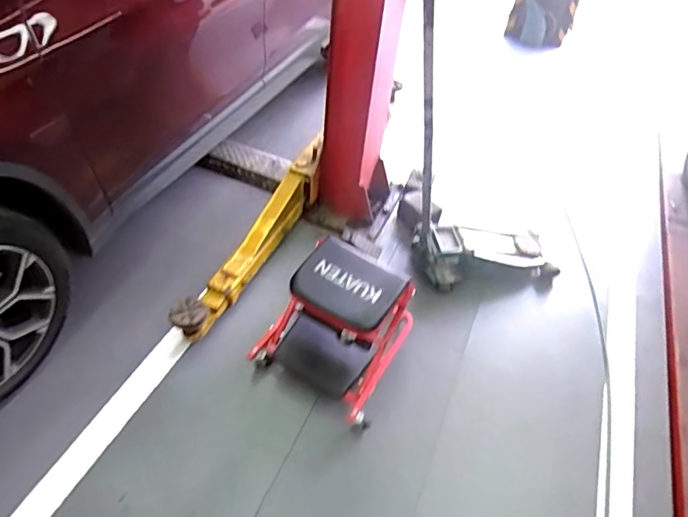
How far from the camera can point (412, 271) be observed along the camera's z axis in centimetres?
201.1

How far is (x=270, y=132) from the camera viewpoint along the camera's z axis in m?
2.829

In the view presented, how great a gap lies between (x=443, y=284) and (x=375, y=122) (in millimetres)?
758

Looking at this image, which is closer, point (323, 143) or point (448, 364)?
point (448, 364)

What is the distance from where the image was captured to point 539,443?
63.22 inches

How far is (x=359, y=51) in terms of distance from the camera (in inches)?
72.71

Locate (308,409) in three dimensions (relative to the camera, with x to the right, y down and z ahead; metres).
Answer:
(-0.120, 0.508, 1.580)

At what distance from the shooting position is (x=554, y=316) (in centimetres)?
201.8

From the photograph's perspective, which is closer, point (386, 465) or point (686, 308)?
point (386, 465)

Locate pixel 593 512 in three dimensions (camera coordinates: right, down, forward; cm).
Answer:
(78.6, 80.2, 149.0)

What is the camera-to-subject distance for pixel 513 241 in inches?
82.33

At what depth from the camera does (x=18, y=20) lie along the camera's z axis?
130.5cm

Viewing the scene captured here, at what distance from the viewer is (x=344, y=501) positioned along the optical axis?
149.9 cm

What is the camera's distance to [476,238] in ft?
6.684

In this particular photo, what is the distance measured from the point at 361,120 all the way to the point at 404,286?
2.671 feet

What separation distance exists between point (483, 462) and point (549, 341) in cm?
65.2

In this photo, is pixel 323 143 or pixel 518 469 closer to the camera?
pixel 518 469

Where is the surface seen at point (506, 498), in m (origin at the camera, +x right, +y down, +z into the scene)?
(0.511, 0.757, 1.486)

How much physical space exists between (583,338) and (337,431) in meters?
1.117

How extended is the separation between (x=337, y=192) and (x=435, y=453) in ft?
3.747

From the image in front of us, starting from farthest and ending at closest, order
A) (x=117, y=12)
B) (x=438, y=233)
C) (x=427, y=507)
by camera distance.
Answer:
(x=438, y=233) > (x=117, y=12) > (x=427, y=507)

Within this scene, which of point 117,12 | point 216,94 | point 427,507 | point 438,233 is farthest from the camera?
point 216,94

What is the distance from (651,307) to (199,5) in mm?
2498
